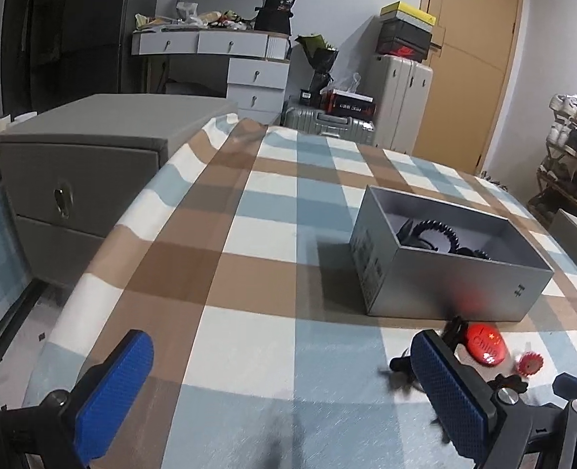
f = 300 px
Q: What is the true 3D distance from point [46, 218] to point [89, 229]?
1. 11.9cm
2. 6.8cm
A: 1
Q: Let me know the depth of point [120, 331].
1. 16.8cm
2. 8.4cm
A: 1
Q: the camera and point [304, 178] more than 50cm apart?
1. Yes
2. No
A: 2
